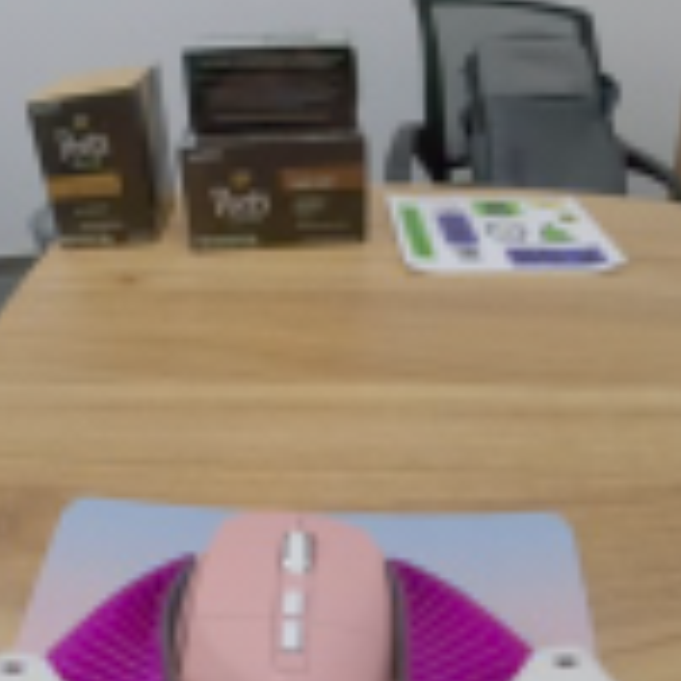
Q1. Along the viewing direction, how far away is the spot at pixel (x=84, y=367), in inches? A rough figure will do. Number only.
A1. 15

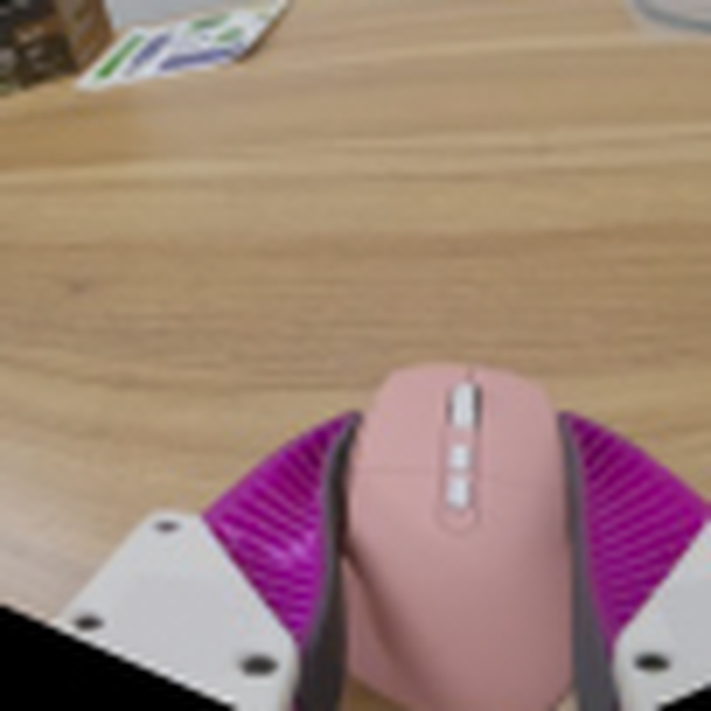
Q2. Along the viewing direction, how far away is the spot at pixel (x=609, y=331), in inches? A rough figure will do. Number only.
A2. 9

